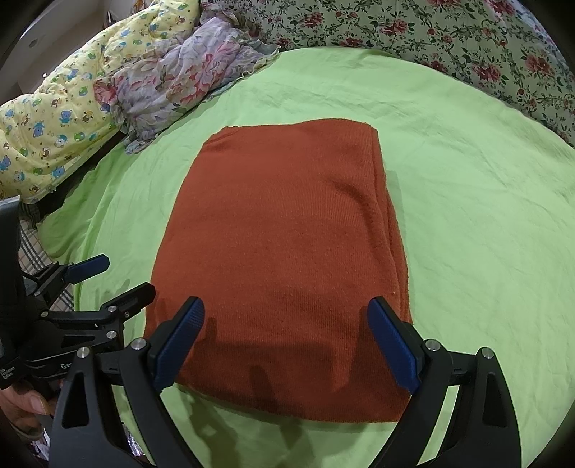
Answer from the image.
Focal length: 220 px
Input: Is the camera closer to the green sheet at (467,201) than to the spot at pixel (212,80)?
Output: yep
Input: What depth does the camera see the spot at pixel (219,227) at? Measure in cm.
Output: ~18.9 centimetres
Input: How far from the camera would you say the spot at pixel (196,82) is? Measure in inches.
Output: ~14.8 inches
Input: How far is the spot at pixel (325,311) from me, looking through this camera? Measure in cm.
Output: ~13.6 centimetres
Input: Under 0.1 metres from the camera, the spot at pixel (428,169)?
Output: nope
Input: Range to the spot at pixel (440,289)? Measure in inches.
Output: ~6.1 inches
